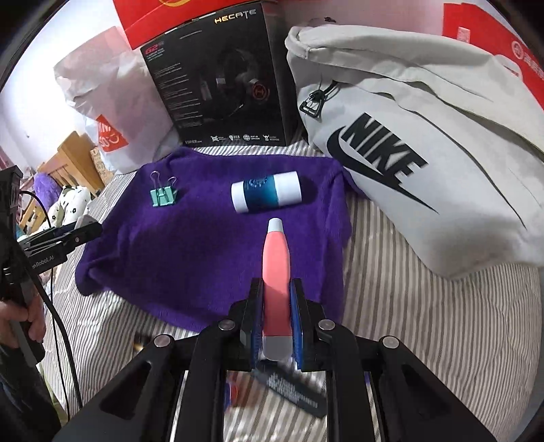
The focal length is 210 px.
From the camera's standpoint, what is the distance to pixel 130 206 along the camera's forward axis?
281 millimetres

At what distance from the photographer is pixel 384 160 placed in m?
0.163

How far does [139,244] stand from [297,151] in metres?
0.272

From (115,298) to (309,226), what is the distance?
0.903 ft

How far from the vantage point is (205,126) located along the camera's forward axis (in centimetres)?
31.1

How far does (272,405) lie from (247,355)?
0.435 ft

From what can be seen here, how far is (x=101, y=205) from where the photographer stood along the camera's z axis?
0.341 metres

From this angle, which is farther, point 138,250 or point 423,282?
point 138,250

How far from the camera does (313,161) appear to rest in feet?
0.757

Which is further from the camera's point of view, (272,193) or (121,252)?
(121,252)

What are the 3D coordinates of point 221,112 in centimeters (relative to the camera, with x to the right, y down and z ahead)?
(-8.6, -18.6, 28.1)

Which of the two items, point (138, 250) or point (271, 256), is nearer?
point (271, 256)

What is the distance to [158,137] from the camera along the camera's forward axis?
0.324m

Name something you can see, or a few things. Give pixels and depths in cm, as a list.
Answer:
- purple towel (204, 245): 23.2 cm
- binder clip (164, 196): 27.3 cm
- bottle (266, 196): 22.1 cm
- pink tube (276, 266): 12.0 cm

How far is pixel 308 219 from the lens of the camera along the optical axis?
227 mm

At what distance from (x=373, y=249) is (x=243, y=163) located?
0.612 feet

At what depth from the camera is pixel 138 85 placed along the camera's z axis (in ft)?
0.757

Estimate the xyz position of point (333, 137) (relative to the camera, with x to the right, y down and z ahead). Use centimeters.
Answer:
(6.4, -10.5, 21.3)
